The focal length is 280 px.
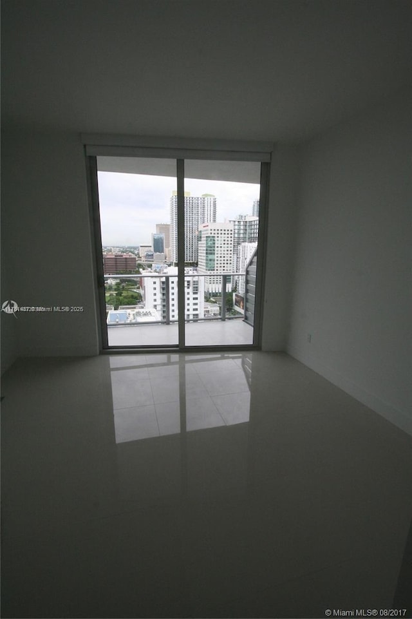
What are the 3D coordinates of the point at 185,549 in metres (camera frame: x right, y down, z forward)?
(-0.10, 1.11, 1.32)

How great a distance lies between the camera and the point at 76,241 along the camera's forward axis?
11.4 ft

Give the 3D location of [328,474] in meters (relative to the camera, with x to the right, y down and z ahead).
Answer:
(0.77, 1.04, 1.79)

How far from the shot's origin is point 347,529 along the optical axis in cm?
143

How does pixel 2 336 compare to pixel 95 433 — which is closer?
pixel 95 433

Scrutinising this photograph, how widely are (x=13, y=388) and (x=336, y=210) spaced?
3743 millimetres

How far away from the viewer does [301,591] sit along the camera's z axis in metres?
1.16

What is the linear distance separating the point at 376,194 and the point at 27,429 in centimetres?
343

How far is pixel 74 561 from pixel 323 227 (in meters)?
3.34

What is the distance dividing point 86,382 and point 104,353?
0.87m

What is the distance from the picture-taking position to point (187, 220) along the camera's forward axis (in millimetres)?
3656

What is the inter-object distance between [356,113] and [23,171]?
3.49m

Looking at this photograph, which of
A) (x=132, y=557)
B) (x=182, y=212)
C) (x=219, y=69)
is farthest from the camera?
(x=182, y=212)

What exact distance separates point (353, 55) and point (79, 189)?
2.90 meters

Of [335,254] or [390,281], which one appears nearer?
[390,281]

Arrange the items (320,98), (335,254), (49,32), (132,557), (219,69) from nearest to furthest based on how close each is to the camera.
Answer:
(132,557) < (49,32) < (219,69) < (320,98) < (335,254)

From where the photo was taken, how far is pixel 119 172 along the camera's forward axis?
11.6ft

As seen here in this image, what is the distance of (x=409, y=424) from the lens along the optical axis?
221cm

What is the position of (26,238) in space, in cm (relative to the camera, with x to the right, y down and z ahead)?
(-213, -84, 337)

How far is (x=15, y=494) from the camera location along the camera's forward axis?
1.60m

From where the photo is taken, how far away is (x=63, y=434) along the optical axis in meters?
2.16

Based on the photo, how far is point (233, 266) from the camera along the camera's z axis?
440 cm

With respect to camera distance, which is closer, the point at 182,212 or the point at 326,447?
the point at 326,447
